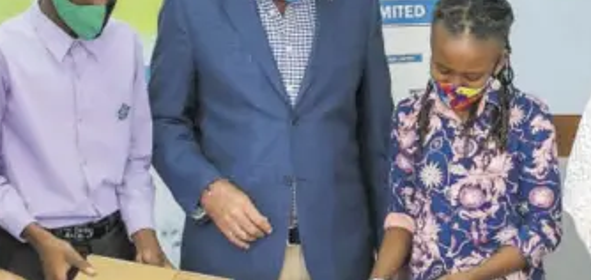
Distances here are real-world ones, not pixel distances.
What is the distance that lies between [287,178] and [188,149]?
0.68ft

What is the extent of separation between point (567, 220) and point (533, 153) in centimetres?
212

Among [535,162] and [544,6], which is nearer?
[535,162]

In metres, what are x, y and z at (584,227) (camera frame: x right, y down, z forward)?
(0.54, 0.16, 2.67)

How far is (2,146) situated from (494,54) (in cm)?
103

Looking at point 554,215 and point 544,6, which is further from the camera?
point 544,6

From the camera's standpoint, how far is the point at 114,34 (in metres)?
3.10

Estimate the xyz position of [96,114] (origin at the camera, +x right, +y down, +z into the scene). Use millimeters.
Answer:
(-415, -54, 3017)

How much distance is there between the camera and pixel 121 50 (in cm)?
310

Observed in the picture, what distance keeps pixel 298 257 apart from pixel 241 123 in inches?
11.7

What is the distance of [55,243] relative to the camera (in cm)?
276

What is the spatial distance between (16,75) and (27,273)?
1.32ft

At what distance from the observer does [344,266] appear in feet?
9.71

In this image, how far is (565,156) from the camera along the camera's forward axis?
4.75 m

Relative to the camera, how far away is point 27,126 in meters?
2.95

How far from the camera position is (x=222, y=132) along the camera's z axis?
294 centimetres

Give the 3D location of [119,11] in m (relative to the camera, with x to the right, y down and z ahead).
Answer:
(-0.54, -0.39, 4.42)

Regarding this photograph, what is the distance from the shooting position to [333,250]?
2946mm

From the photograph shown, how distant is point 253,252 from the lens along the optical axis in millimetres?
2910

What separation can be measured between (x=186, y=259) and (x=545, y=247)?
78 cm

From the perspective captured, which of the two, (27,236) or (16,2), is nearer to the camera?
(27,236)
